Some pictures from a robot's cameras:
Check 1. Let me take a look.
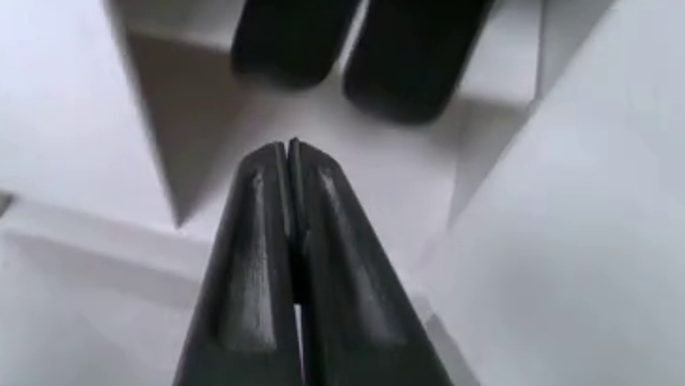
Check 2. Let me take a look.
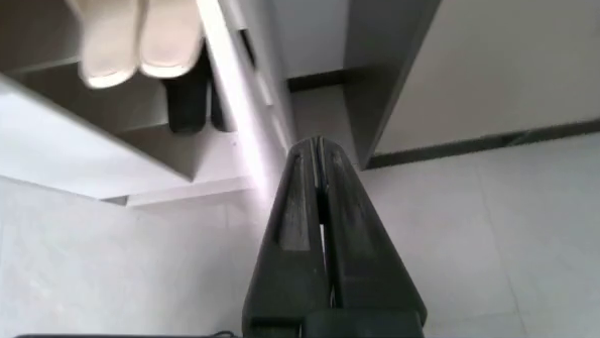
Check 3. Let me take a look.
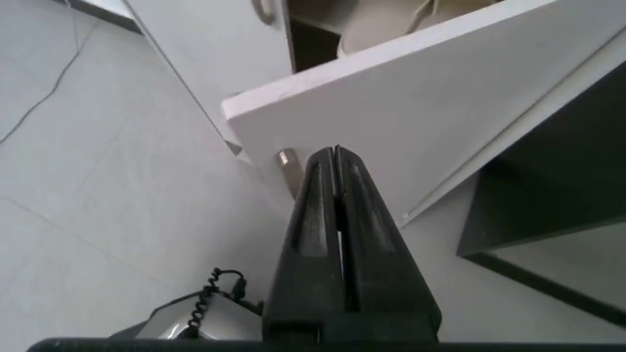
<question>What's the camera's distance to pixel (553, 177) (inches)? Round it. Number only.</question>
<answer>25</answer>
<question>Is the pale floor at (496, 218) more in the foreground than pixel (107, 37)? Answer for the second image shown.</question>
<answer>no</answer>
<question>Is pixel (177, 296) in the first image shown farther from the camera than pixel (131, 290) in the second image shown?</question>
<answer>no</answer>
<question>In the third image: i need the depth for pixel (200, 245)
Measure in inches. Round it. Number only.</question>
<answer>41</answer>
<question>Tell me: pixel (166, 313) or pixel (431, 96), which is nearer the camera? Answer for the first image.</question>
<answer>pixel (431, 96)</answer>
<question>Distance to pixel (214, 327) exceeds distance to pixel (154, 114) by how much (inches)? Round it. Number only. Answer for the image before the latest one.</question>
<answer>13</answer>
